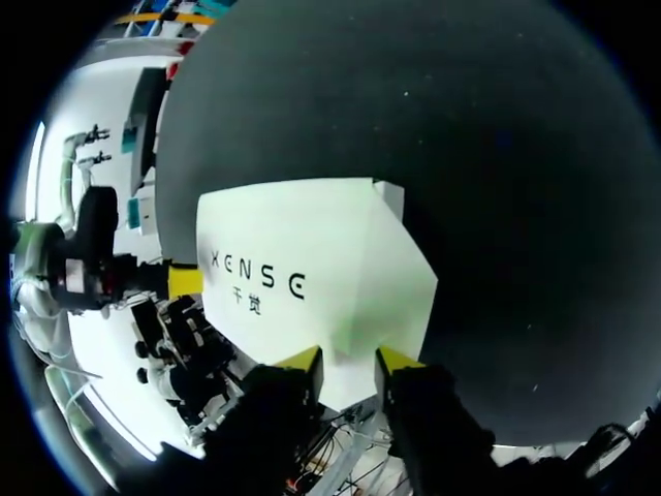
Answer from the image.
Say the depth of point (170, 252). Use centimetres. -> 42.2 cm
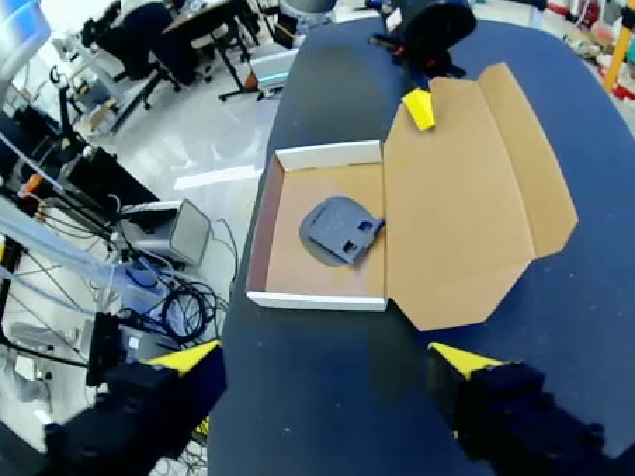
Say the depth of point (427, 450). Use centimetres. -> 22.3 cm
